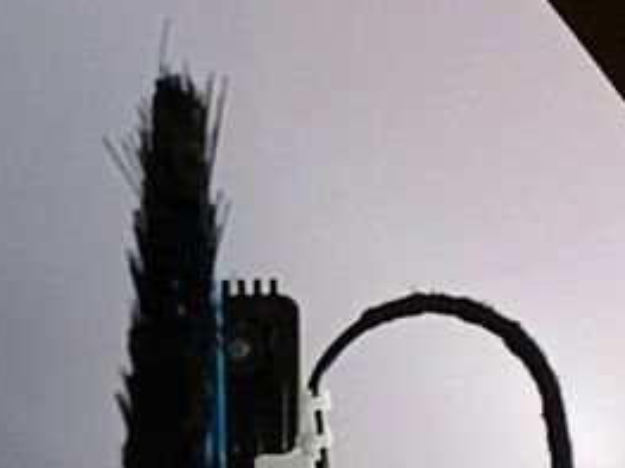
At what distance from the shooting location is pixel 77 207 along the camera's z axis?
0.665 meters

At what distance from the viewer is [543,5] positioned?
2.411 feet

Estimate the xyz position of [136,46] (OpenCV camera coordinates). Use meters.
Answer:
(-0.152, -0.167, 0.680)

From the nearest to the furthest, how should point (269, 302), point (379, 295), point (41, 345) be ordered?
point (269, 302) < point (41, 345) < point (379, 295)

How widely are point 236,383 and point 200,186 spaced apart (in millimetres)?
139

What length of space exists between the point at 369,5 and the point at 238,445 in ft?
1.817

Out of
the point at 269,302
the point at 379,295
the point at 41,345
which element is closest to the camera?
the point at 269,302

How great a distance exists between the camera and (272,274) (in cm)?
68.7

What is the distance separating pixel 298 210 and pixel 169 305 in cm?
59.8

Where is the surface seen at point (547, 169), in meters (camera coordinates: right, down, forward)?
(0.221, -0.060, 0.728)

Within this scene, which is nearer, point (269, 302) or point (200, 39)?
point (269, 302)

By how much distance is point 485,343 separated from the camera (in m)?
0.711

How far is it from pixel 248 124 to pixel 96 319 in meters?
0.214

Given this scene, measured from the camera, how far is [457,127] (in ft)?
2.354

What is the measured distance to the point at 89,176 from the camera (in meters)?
0.668

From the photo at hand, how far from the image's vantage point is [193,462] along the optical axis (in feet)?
0.289

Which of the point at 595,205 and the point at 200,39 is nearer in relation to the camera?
the point at 200,39

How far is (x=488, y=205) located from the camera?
71.9 centimetres

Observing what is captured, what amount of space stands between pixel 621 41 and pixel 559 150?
7.863 feet

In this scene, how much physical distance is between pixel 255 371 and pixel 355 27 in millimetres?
525

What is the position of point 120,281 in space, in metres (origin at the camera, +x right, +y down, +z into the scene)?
(-0.164, 0.041, 0.668)

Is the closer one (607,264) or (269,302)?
(269,302)

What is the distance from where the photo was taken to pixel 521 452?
0.712 m
